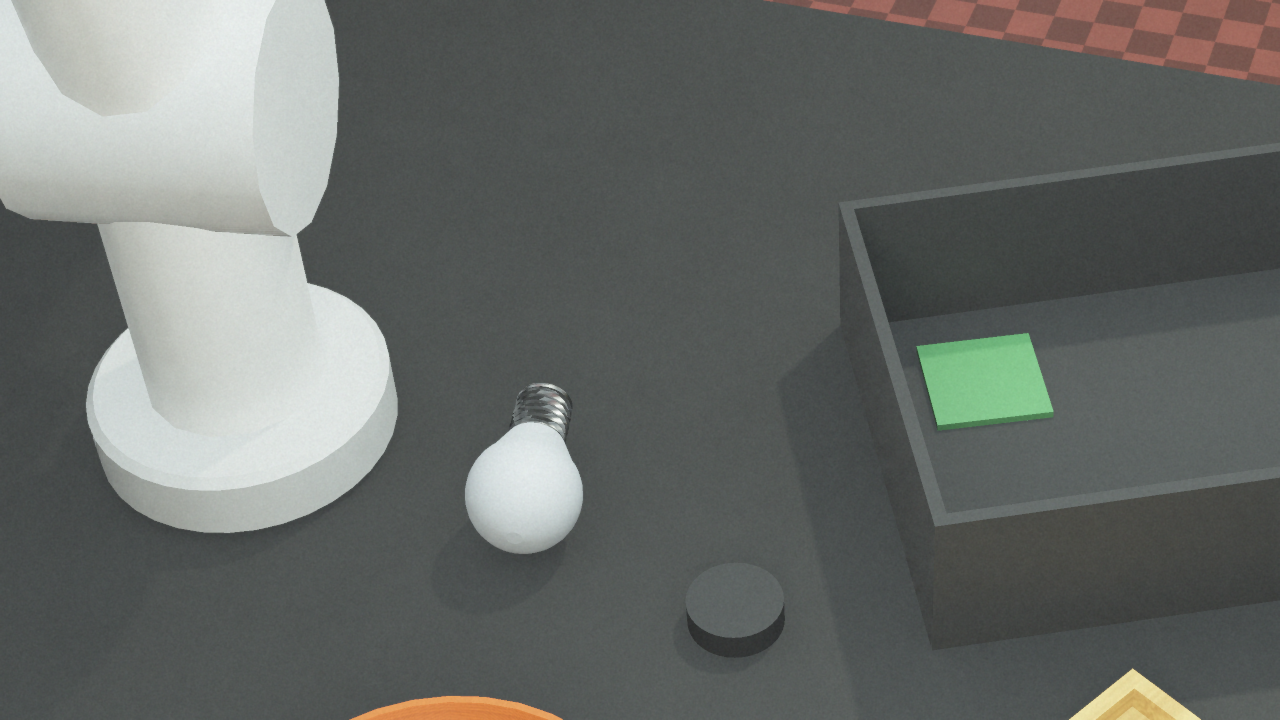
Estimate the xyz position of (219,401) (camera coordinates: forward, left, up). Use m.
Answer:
(1.015, 0.182, -0.018)

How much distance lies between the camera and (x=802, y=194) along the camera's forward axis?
1176 mm

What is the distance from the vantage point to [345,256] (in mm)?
1166

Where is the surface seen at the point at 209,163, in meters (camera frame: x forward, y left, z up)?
(0.902, 0.166, 0.076)

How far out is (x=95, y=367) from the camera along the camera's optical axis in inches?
44.06

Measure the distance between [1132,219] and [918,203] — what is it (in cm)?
10.3

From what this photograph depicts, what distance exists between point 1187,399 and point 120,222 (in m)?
0.472

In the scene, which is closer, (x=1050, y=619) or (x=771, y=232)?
(x=1050, y=619)

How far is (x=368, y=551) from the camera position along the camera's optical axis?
1.021 meters

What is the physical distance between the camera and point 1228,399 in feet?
3.434

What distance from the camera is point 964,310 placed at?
43.30 inches

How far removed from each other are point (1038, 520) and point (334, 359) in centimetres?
33.4

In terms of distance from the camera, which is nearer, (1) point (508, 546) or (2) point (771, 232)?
(1) point (508, 546)

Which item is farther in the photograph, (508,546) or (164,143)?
(508,546)

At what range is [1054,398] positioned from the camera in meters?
1.055

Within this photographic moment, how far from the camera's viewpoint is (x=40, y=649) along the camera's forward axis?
0.993m
